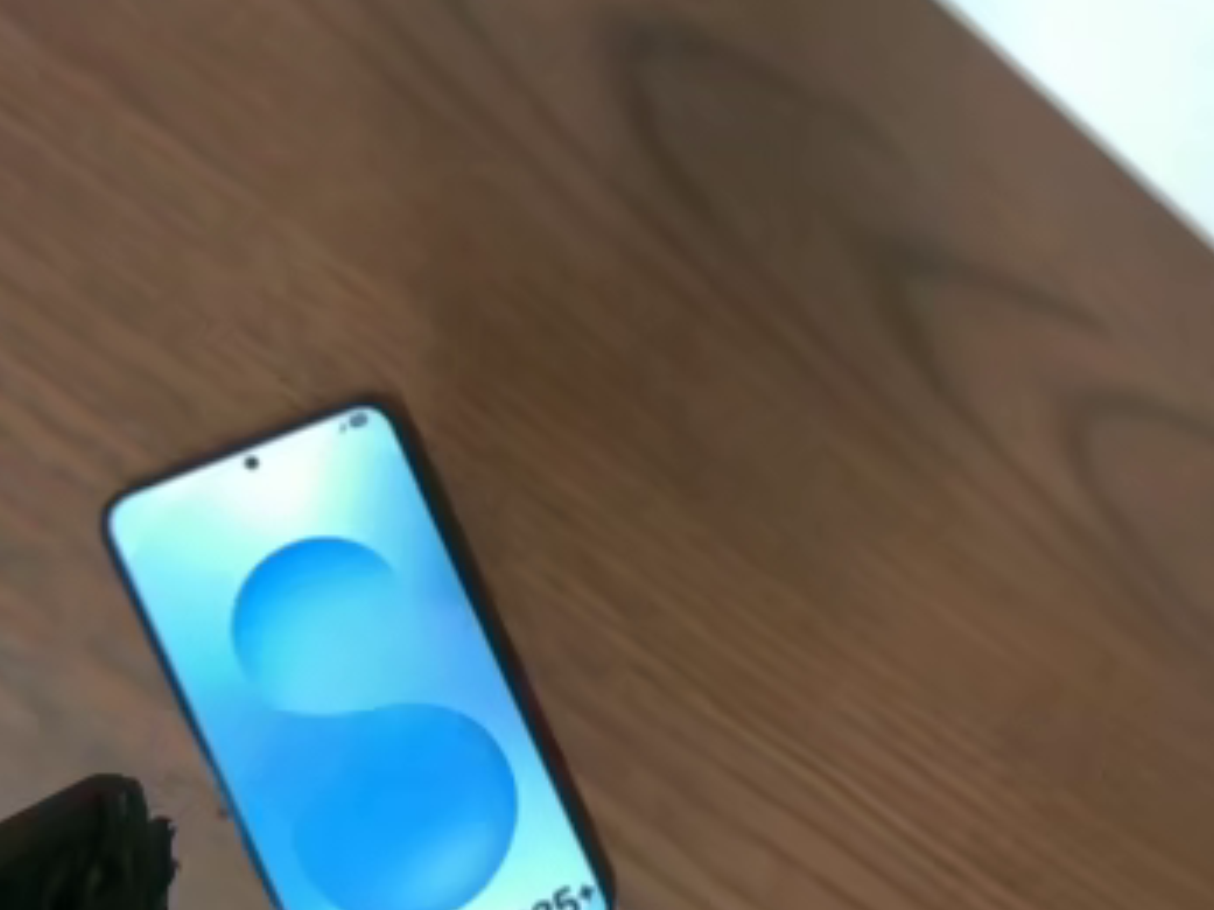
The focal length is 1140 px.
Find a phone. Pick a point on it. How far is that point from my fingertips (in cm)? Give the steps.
Where the fingertips would meet: at (708, 848), depth ≈ 9.5 cm
Phone: at (295, 554), depth ≈ 28.7 cm
Forward = object depth − fingertip depth = 28.7 − 9.5 = 19.2 cm
Right of the fingertips ≈ -10.6 cm
Down from the fingertips ≈ -0.6 cm
Distance = √(forward² + right² + down²) = √(19.2² + (-10.6)² + (-0.6)²) = 21.9 cm
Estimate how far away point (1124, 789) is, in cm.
39.9
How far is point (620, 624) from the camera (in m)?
0.329
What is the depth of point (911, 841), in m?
0.359
